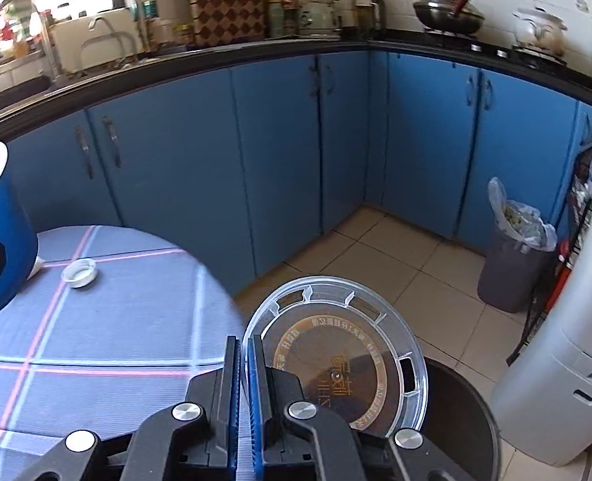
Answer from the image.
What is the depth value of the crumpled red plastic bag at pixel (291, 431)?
crumpled red plastic bag not found

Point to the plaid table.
(88, 354)

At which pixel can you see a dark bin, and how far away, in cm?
(463, 414), 29.8 centimeters

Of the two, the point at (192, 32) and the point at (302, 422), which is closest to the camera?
the point at (302, 422)

